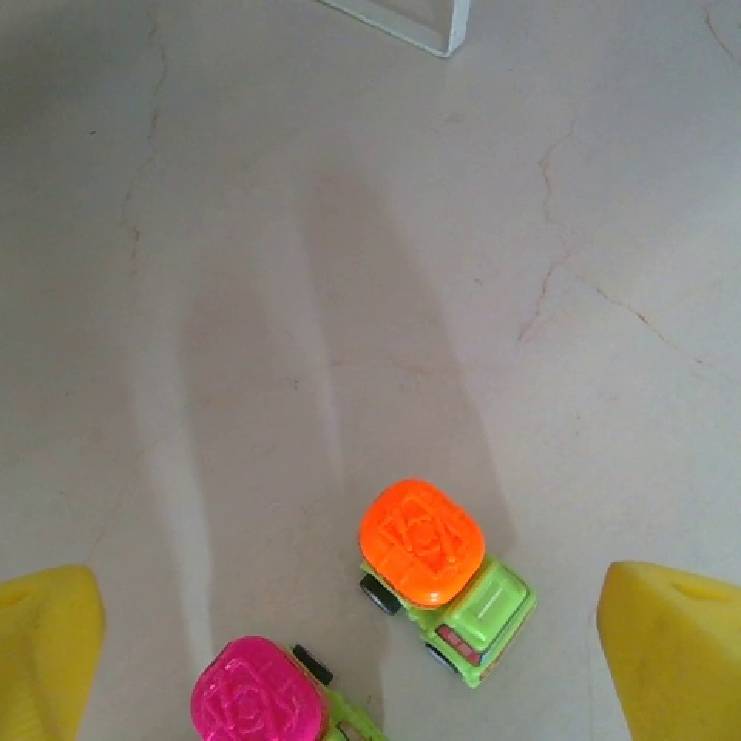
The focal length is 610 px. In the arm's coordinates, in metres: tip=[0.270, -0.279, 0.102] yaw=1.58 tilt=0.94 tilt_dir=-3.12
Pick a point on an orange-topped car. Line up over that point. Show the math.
Orange-topped car: at (423, 542)
Where the gripper would land: (356, 640)
Gap right in the image ≈ 0.016 m
Gap up in the image ≈ 0.019 m
Image right, in the arm's axes = (cos(yaw), sin(yaw)) = (cos(1.58), sin(1.58)) = (-0.009, 1.000)
Image up, in the arm's axes = (-sin(yaw), cos(yaw)) = (-1.000, -0.009)
Move = gap right × image right + gap up × image up = 0.016 × (-0.009, 1.000) + 0.019 × (-1.000, -0.009) = (-0.019, 0.016) m
Goal = tip + move = (0.270, -0.279) + (-0.019, 0.016) = (0.251, -0.263) m
Length of the move = √((-0.019)² + 0.016²) = 0.025 m
Lined up to begin with (within 0.02 m)? 0.025 ≥ 0.02, so no
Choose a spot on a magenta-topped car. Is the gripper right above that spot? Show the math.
Magenta-topped car: at (258, 695)
Where the gripper would land: (356, 640)
Gap right in the image ≈ -0.022 m
Gap up in the image ≈ -0.013 m
Image right, in the arm's axes = (cos(yaw), sin(yaw)) = (cos(1.58), sin(1.58)) = (-0.009, 1.000)
Image up, in the arm's axes = (-sin(yaw), cos(yaw)) = (-1.000, -0.009)
Move = gap right × image right + gap up × image up = -0.022 × (-0.009, 1.000) + (-0.013) × (-1.000, -0.009) = (0.013, -0.022) m
Goal = tip + move = (0.270, -0.279) + (0.013, -0.022) = (0.283, -0.301) m
Length of the move = √(0.013² + (-0.022)²) = 0.026 m
Lined up (within 0.02 m)? 0.026 ≥ 0.02, so no
